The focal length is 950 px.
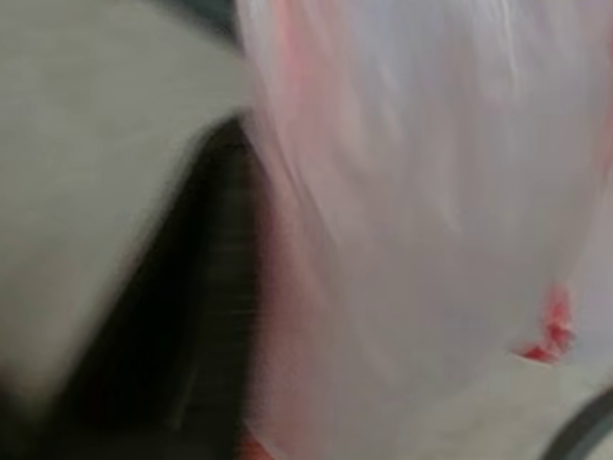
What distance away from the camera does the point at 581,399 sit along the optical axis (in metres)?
0.487

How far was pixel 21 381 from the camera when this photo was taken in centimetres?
51.9

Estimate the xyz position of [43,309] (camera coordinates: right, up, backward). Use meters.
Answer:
(-0.132, -0.040, -0.511)

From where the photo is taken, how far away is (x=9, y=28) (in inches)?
19.03

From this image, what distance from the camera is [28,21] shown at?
18.95 inches

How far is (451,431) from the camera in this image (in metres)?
0.501

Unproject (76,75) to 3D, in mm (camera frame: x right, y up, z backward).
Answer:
(-111, 77, -484)

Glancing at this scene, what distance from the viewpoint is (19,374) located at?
0.519 meters

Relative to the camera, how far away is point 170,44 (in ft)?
1.560

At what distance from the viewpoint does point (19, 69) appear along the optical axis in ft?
1.598

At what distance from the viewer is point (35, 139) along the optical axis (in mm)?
494
